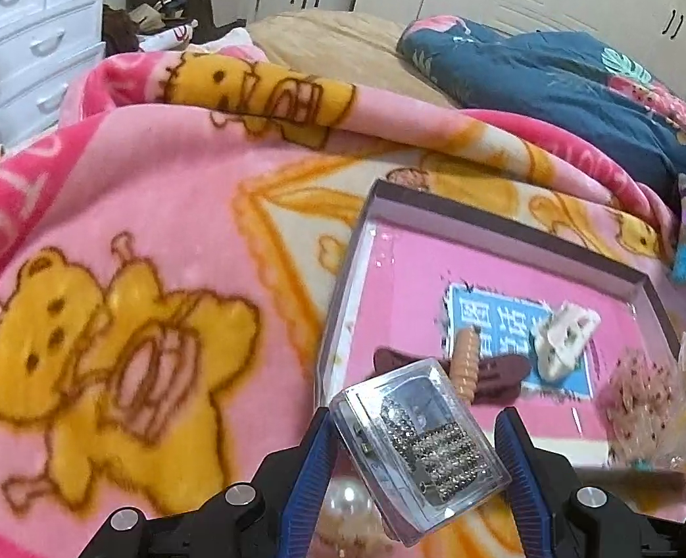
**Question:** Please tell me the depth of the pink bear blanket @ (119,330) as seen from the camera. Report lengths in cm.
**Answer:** Around 23.9 centimetres.

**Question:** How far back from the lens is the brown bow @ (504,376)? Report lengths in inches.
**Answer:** Around 9.4 inches.

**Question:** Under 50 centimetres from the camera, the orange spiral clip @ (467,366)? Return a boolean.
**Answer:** True

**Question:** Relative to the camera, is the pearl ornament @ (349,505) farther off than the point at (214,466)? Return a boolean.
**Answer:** False

